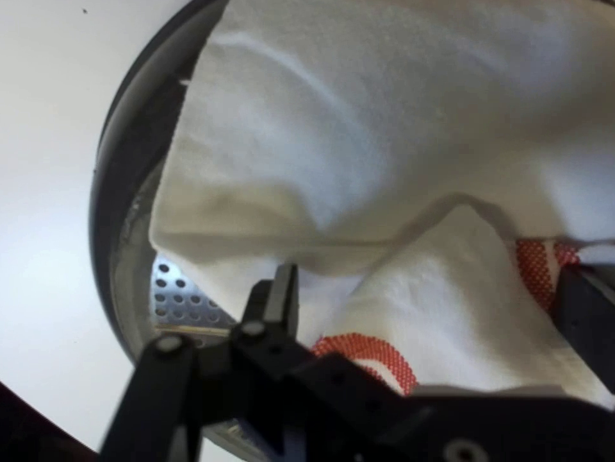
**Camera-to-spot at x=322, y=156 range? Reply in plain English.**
The spot at x=322, y=156 sits about 14.5 centimeters away.

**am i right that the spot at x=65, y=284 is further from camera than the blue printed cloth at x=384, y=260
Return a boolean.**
I don't see a blue printed cloth.

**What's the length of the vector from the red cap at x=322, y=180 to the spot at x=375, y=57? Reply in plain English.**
I don't see the red cap anywhere in the frame.

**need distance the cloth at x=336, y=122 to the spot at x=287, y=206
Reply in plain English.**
The distance is about 3.3 centimeters.

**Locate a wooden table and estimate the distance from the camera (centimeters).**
I don't see the wooden table anywhere in the frame.

